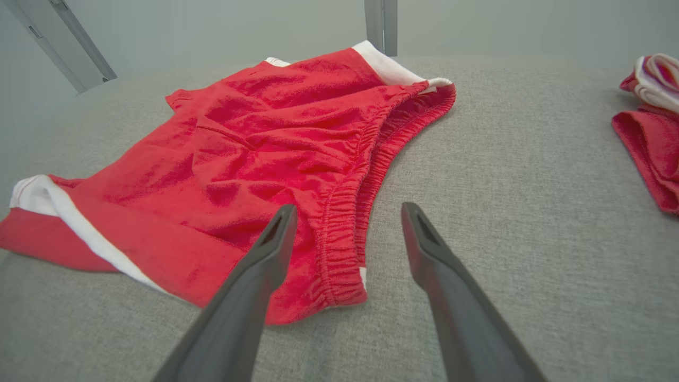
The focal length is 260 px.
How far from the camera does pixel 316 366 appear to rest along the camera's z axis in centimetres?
12.0

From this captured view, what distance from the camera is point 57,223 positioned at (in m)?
0.185

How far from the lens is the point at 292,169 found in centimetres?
18.9

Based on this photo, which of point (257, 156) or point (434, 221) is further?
point (257, 156)

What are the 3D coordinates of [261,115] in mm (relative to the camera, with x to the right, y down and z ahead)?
(-63, -62, 212)

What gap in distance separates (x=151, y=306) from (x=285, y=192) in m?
0.103

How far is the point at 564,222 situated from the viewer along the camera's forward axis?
144 mm

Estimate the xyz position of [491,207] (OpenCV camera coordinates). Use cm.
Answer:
(9.2, 0.9, 15.6)

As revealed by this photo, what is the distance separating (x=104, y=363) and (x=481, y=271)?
0.208m

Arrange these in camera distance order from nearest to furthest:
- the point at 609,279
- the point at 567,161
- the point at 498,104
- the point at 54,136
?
the point at 609,279 → the point at 567,161 → the point at 498,104 → the point at 54,136

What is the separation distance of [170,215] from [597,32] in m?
0.730

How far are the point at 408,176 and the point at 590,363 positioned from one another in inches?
4.98

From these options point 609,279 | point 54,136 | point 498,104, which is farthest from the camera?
point 54,136

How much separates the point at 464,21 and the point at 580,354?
607 millimetres

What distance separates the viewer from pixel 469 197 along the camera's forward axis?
16.3 centimetres

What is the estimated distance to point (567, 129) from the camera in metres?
0.192

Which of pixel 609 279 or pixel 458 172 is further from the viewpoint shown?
pixel 458 172

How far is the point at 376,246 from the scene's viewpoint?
0.152 meters

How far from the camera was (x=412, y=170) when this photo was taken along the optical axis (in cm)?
18.3

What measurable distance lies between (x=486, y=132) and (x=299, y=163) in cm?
14.3

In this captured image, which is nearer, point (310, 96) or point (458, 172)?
point (458, 172)

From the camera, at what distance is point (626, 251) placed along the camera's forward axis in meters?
0.130

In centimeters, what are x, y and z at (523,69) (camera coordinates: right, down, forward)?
(18.9, -12.6, 26.2)
